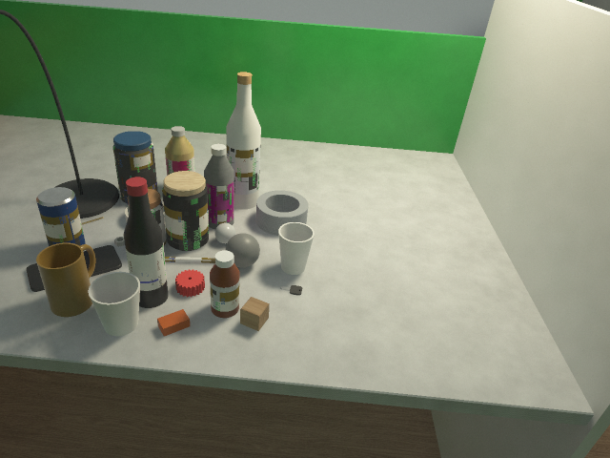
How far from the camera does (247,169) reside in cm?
102.8

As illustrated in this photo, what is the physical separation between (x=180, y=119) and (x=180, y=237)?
62.9 cm

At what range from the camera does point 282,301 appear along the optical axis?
2.752ft

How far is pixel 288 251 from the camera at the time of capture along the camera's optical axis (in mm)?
868

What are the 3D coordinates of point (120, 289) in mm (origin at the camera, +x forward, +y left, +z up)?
(756, 305, -100)

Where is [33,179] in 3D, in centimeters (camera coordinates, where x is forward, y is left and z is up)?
(111.2, 66.6, 12.0)

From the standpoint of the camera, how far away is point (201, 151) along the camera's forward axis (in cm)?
132.2

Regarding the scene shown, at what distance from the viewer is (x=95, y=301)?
68.4 centimetres

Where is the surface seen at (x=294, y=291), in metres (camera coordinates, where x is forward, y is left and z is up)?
(0.860, 0.021, -0.115)

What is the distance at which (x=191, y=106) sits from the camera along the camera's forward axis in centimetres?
138.9

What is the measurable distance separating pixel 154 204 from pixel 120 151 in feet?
0.655

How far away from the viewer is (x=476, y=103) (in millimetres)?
1297

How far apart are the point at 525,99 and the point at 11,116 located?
4.722 feet

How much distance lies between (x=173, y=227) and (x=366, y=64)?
0.746 m

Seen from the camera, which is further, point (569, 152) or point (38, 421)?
point (38, 421)

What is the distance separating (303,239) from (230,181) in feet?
0.644

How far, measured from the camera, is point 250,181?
3.441ft

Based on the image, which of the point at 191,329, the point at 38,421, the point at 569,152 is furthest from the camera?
the point at 38,421

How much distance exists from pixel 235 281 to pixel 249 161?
34.8 centimetres

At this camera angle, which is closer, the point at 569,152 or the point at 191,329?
the point at 191,329

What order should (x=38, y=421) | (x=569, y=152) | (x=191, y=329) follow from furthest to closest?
(x=38, y=421)
(x=569, y=152)
(x=191, y=329)

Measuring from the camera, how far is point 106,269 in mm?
855
